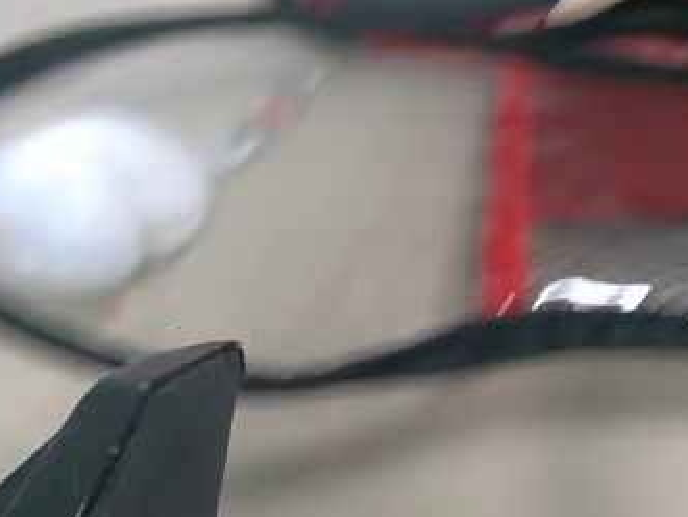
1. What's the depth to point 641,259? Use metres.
It's roughly 0.208 metres from the lens.
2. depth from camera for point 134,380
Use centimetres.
Looks like 8.2 centimetres.
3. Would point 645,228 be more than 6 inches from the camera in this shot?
yes
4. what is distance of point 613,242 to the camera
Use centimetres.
Around 21.4 centimetres.
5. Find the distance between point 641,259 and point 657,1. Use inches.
Around 5.0 inches, point to point.
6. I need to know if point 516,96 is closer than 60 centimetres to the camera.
yes
